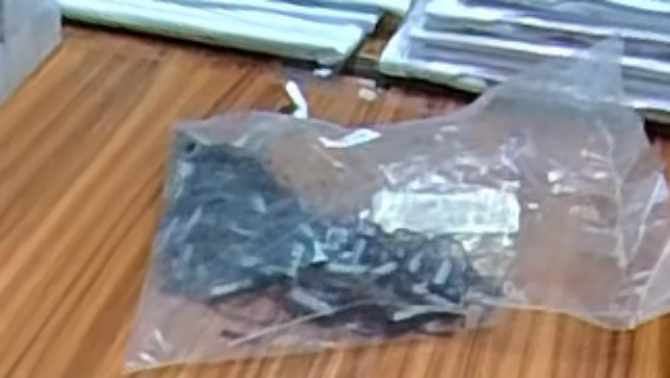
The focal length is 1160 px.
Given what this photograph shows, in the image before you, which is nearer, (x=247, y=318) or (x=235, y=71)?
(x=247, y=318)

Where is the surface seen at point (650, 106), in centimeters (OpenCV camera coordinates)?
(19.5, -5.1, 71.6)

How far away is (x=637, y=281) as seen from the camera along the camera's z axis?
0.57 metres

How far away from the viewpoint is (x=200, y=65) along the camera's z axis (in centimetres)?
80.5

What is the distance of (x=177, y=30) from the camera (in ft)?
2.70

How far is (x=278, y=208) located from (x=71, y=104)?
0.21 meters

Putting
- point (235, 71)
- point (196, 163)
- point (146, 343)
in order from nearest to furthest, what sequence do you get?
1. point (146, 343)
2. point (196, 163)
3. point (235, 71)

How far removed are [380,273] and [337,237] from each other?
0.108 ft

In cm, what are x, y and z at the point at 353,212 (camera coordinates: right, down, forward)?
(1.0, 1.3, 62.6)

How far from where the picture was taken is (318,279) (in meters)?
0.59

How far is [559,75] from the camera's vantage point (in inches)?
28.33

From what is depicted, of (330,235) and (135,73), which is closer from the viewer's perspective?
(330,235)

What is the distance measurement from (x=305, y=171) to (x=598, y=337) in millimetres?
193

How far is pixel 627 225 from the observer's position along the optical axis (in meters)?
0.58

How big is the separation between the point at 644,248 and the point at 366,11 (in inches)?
12.31

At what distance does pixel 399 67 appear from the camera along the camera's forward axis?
777 mm

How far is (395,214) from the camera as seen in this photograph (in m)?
0.64

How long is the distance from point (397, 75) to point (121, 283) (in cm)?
25.8

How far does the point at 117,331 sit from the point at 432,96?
28.5 centimetres

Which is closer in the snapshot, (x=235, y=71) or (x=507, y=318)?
(x=507, y=318)

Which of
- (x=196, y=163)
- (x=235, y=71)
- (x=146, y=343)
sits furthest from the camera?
(x=235, y=71)

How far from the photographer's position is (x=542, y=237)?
1.982 ft

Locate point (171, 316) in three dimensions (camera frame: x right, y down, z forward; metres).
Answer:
(-0.083, 0.064, 0.590)
